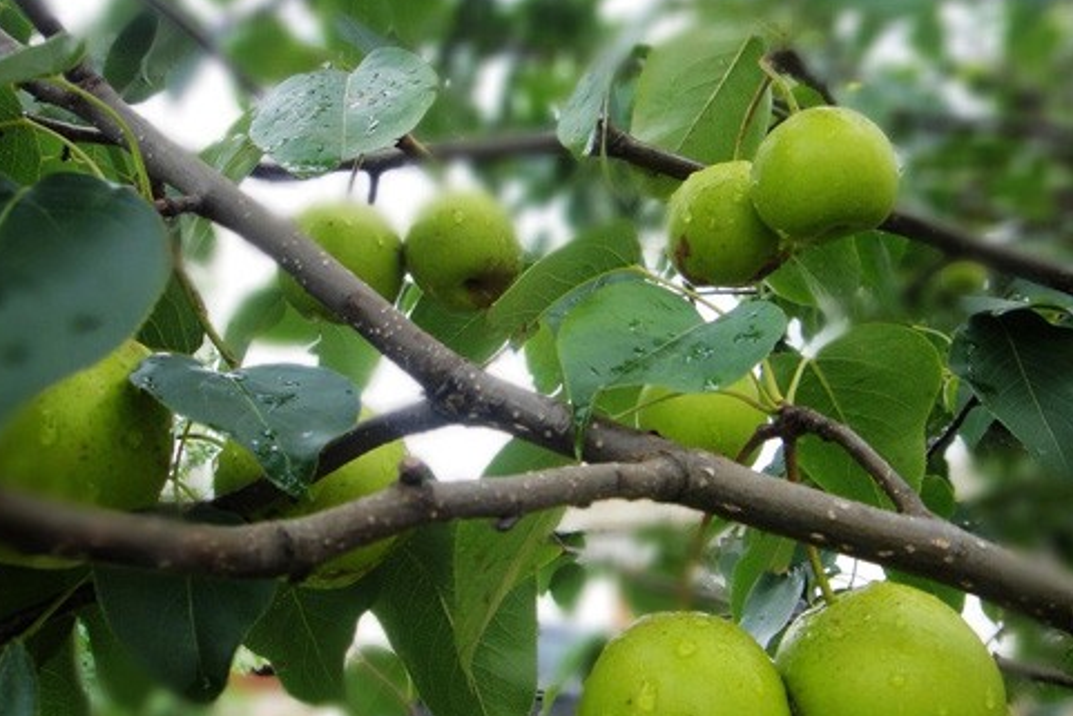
From this vantage point, how far off is the thin twig seen at <340, 453>? Round it.
57 cm.
Less than 100 cm from the camera: is that where the green leaf seen at <438, 654> is? Write 1 for yes and 0 for no.
1
The tree branch seen at <991, 255> or the thick branch seen at <509, 415>: which one is farther away from the camera?
The tree branch.
From the camera, how far is the point at <596, 440>? Round it.
55 cm.
At what distance from the camera does the cluster of pear seen at <804, 699> appear? Round it.
58 cm.
Give the 3D distance separating the cluster of pear seen at <804, 699> and the green pear seen at <81, 449>. Round it.
21 cm.
